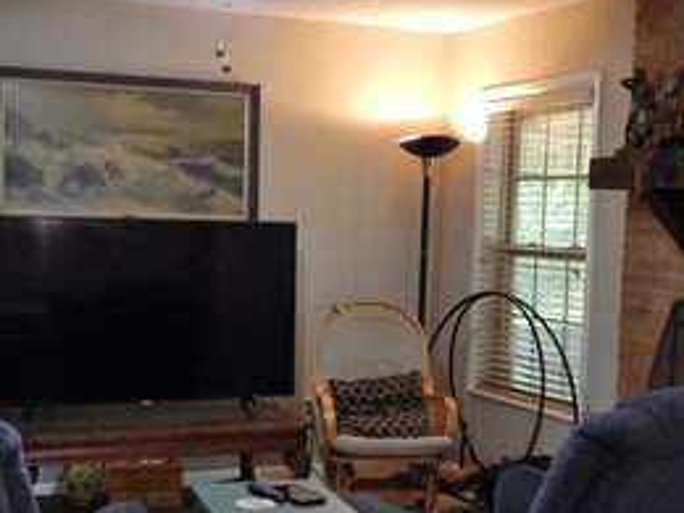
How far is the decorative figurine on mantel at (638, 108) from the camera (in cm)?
412.9
